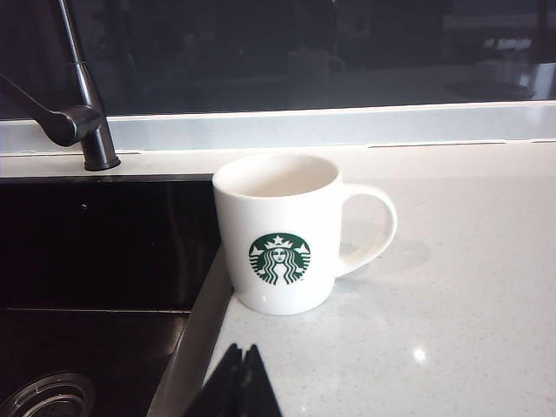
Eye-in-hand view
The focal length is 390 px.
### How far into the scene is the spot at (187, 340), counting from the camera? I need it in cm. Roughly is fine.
Around 25 cm.

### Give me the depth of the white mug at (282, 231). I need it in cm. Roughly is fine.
Depth: 22 cm.

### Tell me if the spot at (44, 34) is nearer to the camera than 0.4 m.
nope

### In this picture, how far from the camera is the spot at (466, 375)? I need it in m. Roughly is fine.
The camera is 0.22 m from the spot at (466, 375).

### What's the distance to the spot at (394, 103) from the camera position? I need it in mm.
Its depth is about 573 mm.

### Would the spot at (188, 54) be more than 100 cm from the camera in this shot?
nope

